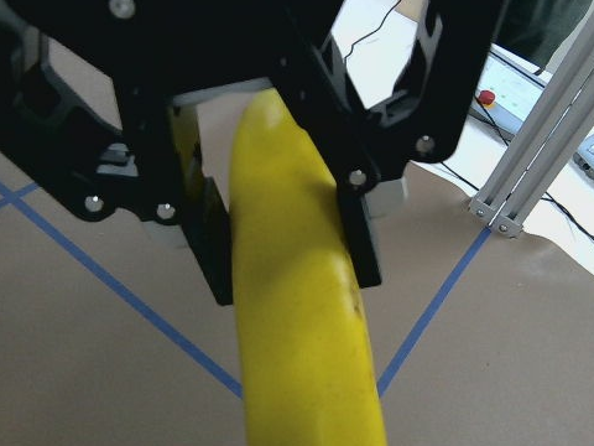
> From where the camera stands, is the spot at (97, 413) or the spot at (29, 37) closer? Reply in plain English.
Of the spot at (29, 37) and the spot at (97, 413), the one nearer the lens is the spot at (29, 37).
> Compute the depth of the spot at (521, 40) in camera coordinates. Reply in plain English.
In camera coordinates, the spot at (521, 40) has a depth of 59.6 in.
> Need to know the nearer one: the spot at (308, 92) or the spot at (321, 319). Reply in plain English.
Out of the spot at (308, 92) and the spot at (321, 319), closest to the camera is the spot at (308, 92).
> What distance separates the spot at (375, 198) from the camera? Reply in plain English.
The depth of the spot at (375, 198) is 6.1 in.
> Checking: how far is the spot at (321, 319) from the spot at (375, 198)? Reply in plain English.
As the crow flies, the spot at (321, 319) to the spot at (375, 198) is 1.4 in.
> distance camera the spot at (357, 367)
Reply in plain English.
The spot at (357, 367) has a depth from the camera of 5.8 in.
